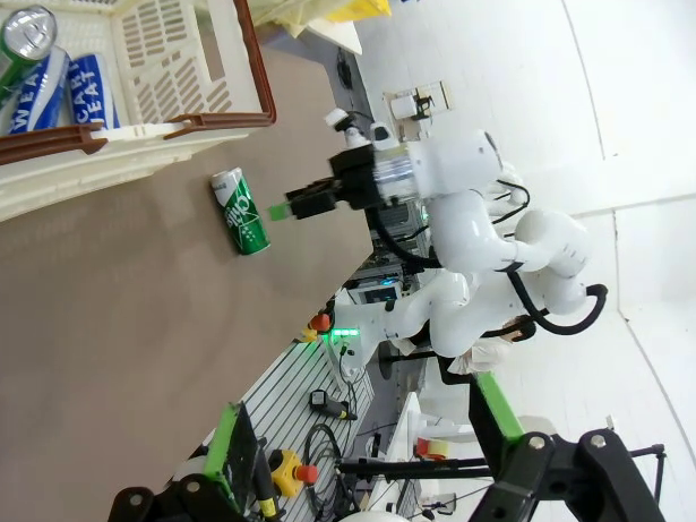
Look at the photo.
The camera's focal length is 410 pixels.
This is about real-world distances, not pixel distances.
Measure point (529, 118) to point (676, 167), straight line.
~1.83 metres
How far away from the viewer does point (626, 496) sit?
~0.07 metres
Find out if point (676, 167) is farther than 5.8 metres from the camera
no
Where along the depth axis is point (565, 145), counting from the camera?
~4.02 metres
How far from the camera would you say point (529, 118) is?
~4.10 metres
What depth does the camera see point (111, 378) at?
~0.39 metres
